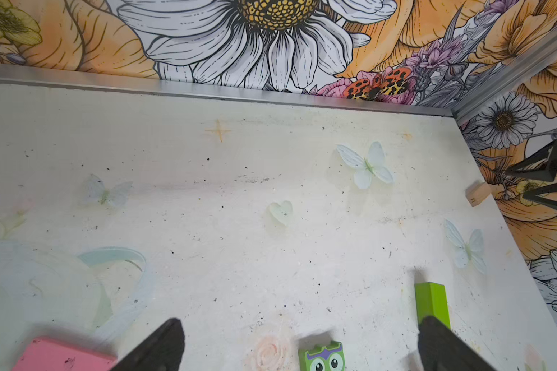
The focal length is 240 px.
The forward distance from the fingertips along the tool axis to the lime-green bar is 6.9 inches.
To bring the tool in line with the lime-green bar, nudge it right.
